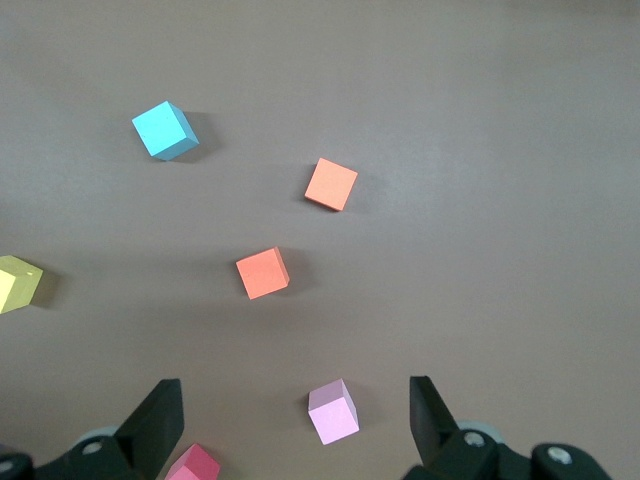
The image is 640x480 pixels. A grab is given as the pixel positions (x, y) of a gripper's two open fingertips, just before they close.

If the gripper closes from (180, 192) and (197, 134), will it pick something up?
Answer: No

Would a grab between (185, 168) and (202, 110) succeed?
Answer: No

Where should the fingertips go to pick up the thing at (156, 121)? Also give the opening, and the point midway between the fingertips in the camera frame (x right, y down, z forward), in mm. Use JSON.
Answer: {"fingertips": [[154, 158], [181, 106]], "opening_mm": 89, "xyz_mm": [-233, -164, 580]}

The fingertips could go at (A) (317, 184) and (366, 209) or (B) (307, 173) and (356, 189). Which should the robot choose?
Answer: B

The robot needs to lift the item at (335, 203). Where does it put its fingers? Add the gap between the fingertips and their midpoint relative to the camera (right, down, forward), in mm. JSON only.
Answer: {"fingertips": [[306, 176], [354, 196]], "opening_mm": 78, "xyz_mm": [12, -84, 587]}

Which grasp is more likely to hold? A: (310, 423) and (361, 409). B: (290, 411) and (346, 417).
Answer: A

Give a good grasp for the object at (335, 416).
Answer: [[310, 420], [356, 400]]

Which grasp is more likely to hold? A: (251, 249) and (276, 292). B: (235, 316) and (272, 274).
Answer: A

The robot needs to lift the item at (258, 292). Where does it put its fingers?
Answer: [[252, 244], [275, 297]]

